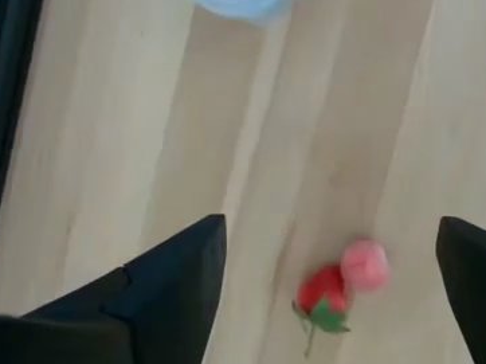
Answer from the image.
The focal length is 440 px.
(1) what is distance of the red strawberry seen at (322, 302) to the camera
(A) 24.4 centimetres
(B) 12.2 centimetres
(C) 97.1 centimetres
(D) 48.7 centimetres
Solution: A
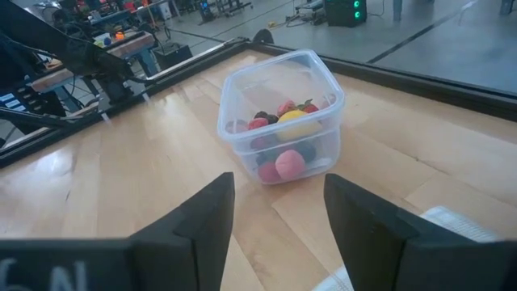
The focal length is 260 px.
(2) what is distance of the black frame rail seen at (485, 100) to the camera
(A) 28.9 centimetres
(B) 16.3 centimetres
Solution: A
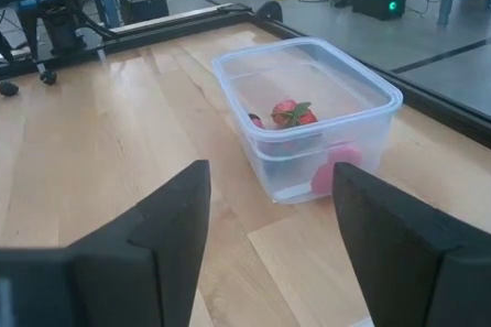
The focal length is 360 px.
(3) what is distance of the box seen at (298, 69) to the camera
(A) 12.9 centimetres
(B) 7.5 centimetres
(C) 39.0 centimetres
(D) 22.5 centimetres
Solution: C
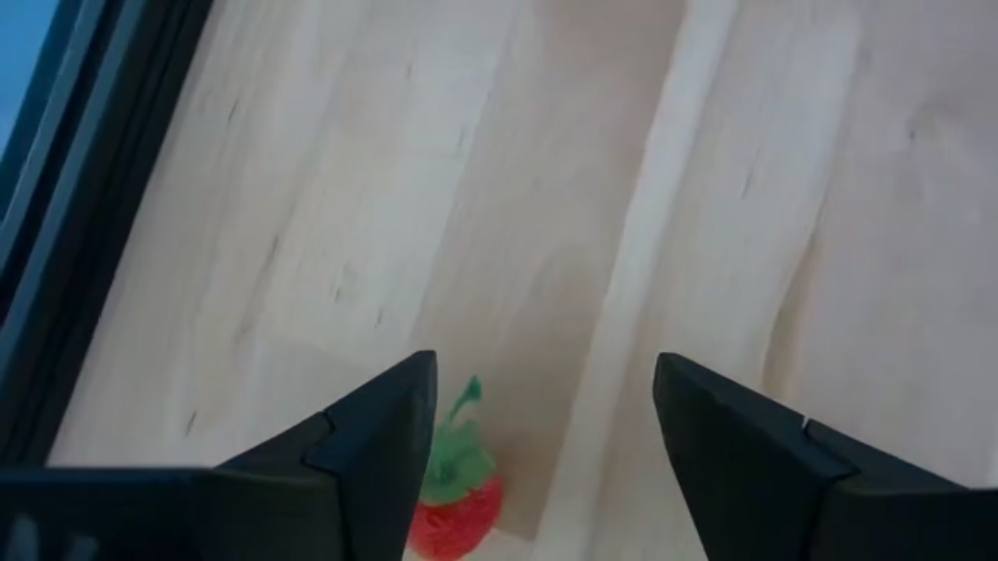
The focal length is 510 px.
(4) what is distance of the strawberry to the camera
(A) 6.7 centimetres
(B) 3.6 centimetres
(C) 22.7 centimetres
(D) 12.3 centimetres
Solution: D
